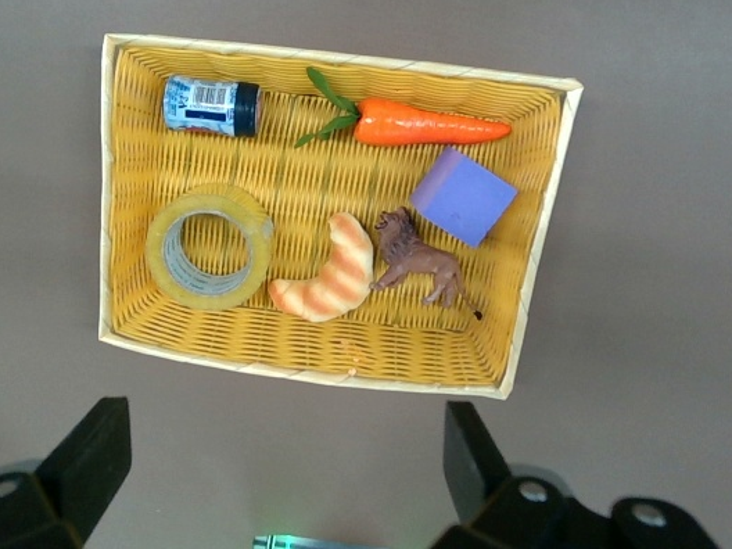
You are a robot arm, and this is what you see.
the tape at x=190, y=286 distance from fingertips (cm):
35.0
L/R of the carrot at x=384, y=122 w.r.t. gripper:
right
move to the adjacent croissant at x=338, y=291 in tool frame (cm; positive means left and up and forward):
(-2.4, -4.8, 33.7)
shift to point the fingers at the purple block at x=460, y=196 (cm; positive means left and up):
(-12.7, 4.4)
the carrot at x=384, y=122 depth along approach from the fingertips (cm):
31.6
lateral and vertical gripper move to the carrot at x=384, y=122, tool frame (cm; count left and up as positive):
(-6.3, 10.7)
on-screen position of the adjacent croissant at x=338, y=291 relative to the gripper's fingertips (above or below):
above
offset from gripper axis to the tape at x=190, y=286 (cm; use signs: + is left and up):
(11.3, -4.1)
